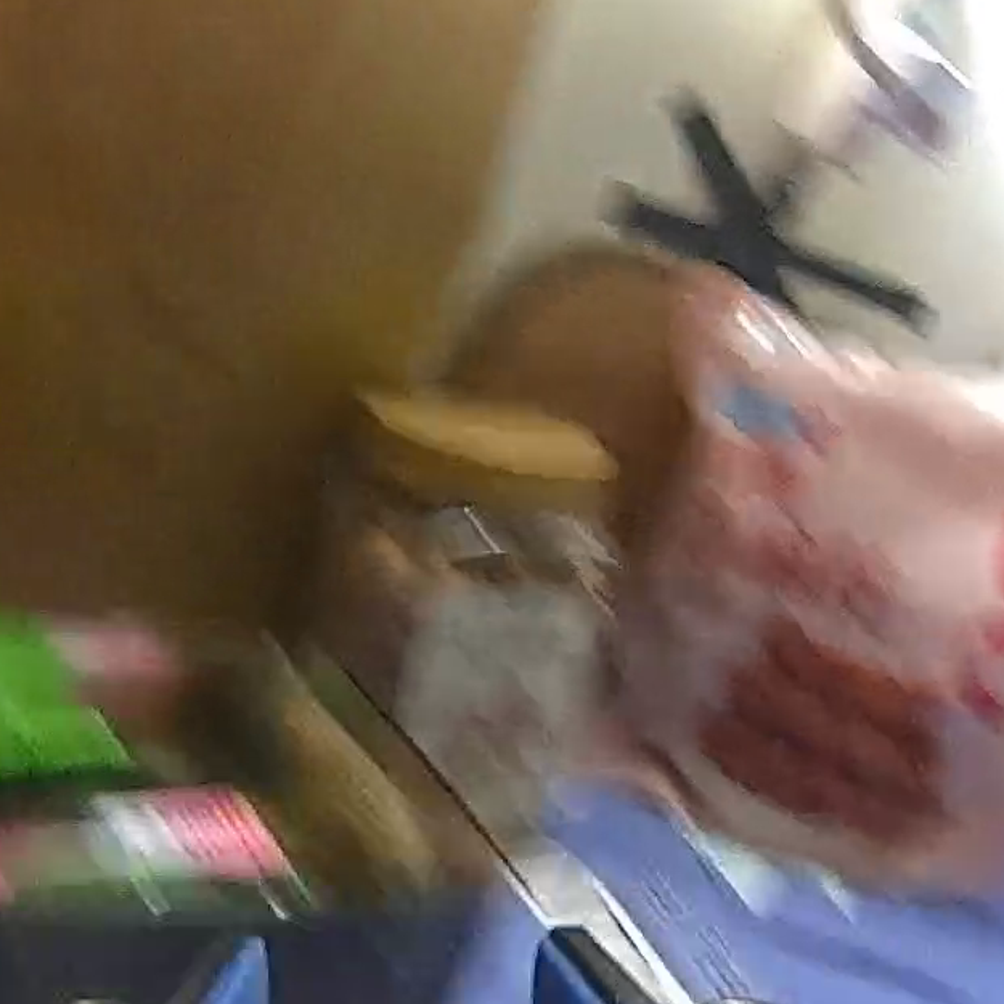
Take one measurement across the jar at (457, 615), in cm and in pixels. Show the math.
True size ≈ 10.2 cm
Edge pixels: (317, 598), (599, 633)
Apparent size = sqrt((599 - 317)^2 + (633 - 598)^2) = 284 px
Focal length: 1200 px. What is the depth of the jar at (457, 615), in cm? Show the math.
Depth = focal length * true size / apparent size = 1200 * 10.2 / 284 = 43.1 cm
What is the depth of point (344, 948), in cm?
26.1
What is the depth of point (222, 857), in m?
0.281
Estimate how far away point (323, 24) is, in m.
0.355
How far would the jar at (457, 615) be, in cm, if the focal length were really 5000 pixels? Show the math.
Depth = focal length * true size / apparent size = 5000 * 10.2 / 284 = 179.6 cm
